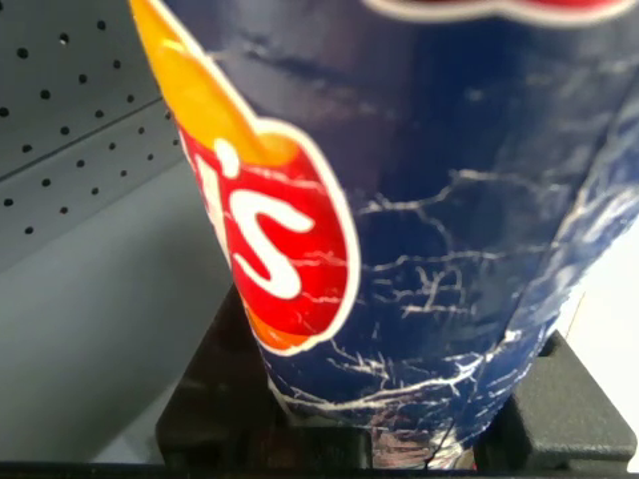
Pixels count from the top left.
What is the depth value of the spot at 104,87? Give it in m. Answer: 0.292 m
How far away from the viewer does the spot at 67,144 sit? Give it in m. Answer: 0.289 m
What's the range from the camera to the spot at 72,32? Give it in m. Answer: 0.263 m
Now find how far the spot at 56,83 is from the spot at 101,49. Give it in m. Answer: 0.036 m
